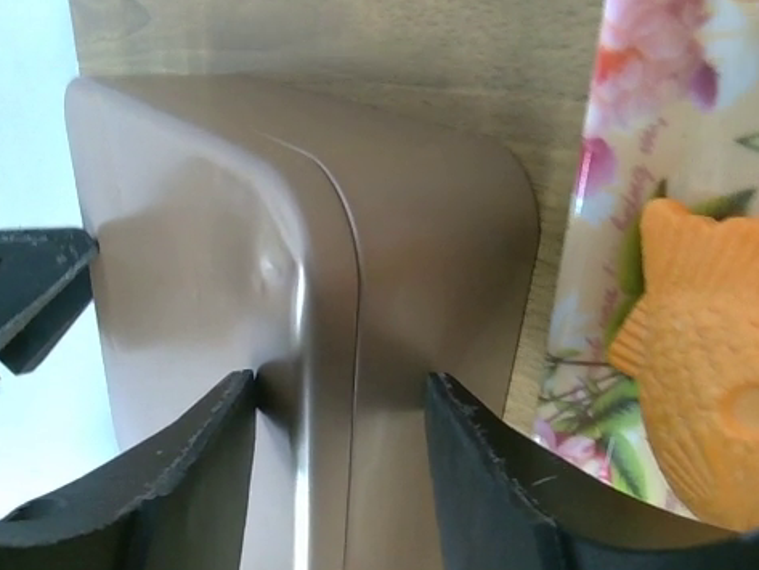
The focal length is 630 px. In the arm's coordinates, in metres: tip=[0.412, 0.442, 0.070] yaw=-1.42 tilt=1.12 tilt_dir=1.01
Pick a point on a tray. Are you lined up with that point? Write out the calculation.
Tray: pixel (714, 113)
Spot straight below the gripper: (334, 439)
Gap right in the picture: about 0.061 m
Gap up in the picture: about 0.069 m
Picture right, in the arm's axes = (cos(yaw), sin(yaw)) = (cos(-1.42), sin(-1.42)) = (0.150, -0.989)
Picture up, in the arm's axes = (-sin(yaw), cos(yaw)) = (0.989, 0.150)
Move = gap right * picture right + gap up * picture up = 0.061 * (0.150, -0.989) + 0.069 * (0.989, 0.150) = (0.077, -0.050) m
Goal = tip + move = (0.412, 0.442) + (0.077, -0.050) = (0.489, 0.392) m
Distance to move = sqrt(0.077^2 + (-0.050)^2) = 0.092 m
Lined up (within 0.02 m)? 0.092 >= 0.02, so no
